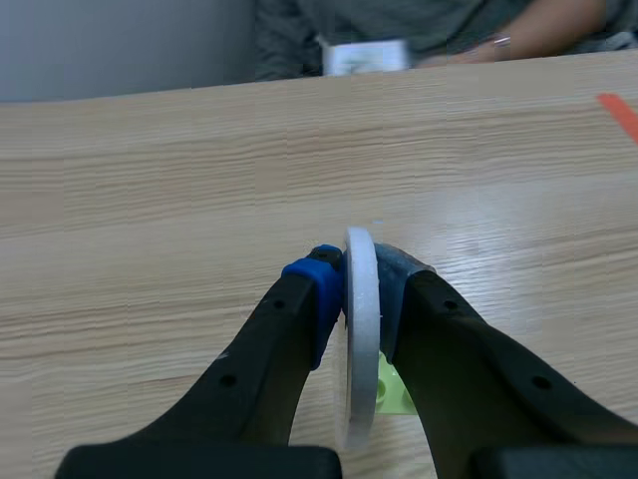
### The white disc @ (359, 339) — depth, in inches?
approx. 4.6 in

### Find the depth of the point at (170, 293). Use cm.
approx. 23.4 cm

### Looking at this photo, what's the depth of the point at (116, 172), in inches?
approx. 11.6 in

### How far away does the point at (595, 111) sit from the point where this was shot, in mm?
approx. 315 mm

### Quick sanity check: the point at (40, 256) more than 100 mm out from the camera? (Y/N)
Y

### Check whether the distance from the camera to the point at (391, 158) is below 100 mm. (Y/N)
N

